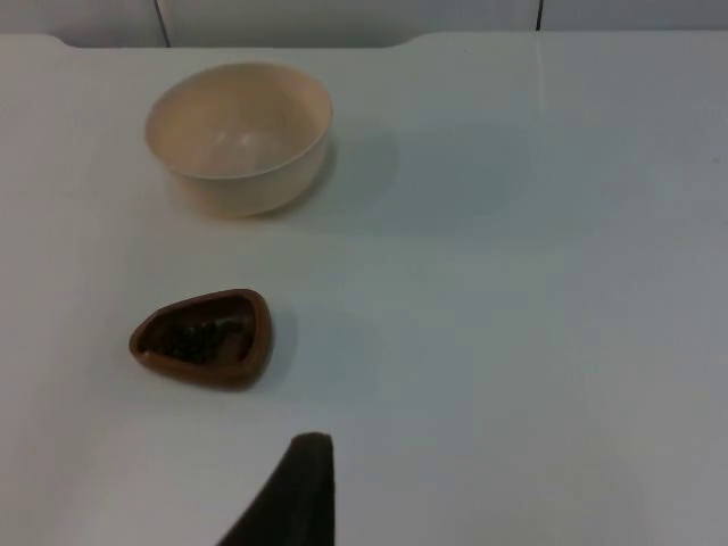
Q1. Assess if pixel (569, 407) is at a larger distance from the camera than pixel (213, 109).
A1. Nope.

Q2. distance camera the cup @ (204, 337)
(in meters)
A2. 0.479 meters.

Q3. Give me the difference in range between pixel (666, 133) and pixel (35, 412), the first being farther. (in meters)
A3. 0.138 meters.

